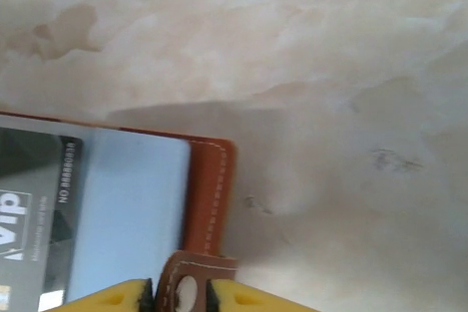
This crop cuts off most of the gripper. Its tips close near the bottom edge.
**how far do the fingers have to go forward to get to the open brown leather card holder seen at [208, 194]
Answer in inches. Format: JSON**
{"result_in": 1.9}

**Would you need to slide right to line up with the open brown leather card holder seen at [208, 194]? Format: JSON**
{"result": true}

